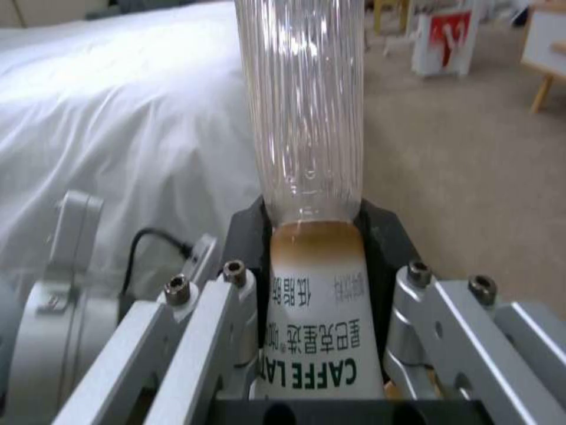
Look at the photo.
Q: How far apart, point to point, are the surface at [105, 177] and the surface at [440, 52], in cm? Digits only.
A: 222.0
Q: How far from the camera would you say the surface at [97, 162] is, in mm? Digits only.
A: 298
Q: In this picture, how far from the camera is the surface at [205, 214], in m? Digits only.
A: 0.309
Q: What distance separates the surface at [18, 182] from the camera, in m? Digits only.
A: 0.292
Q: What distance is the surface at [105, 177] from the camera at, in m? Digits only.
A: 0.300
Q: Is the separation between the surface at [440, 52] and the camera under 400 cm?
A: yes
